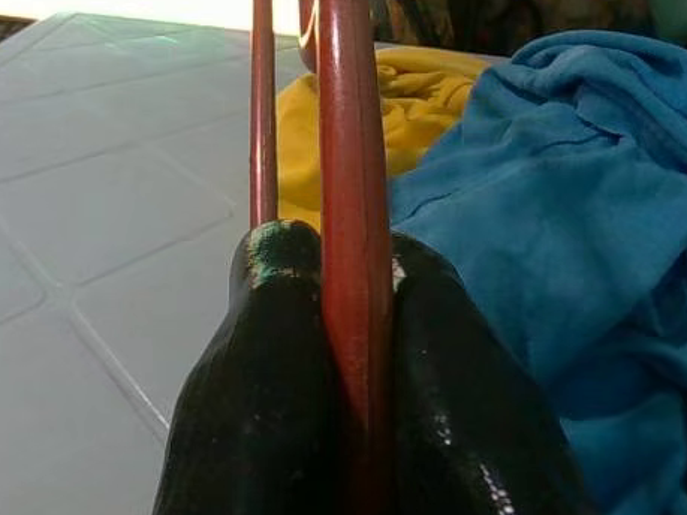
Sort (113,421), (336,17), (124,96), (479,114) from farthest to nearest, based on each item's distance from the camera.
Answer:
1. (124,96)
2. (479,114)
3. (113,421)
4. (336,17)

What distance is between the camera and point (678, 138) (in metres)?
0.202

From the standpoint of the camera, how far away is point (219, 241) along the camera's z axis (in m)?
0.308

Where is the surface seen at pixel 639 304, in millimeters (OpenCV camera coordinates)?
(78, 12, 167)

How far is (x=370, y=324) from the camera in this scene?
6.8 centimetres

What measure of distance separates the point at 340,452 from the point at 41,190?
312 millimetres

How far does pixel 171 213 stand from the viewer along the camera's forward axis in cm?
32.4

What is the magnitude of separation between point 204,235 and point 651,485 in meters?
0.221

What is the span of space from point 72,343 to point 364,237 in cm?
19.5

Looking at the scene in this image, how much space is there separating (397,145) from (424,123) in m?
0.020

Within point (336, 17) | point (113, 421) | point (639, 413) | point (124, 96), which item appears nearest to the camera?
point (336, 17)

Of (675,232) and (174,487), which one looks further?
(675,232)

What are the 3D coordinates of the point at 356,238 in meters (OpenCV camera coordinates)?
(0.001, -0.002, 0.070)

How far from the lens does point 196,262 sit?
11.40 inches

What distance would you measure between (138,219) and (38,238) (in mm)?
51

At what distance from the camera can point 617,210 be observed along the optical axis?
0.184 metres

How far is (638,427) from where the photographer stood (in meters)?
0.165

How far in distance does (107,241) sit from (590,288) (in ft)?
0.724

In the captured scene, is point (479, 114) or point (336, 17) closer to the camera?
point (336, 17)

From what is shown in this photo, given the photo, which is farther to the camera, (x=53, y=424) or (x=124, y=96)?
(x=124, y=96)

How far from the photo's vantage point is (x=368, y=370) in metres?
0.066

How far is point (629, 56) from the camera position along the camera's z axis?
0.741 ft

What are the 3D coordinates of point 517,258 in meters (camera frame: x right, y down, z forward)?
(0.046, 0.000, 0.168)
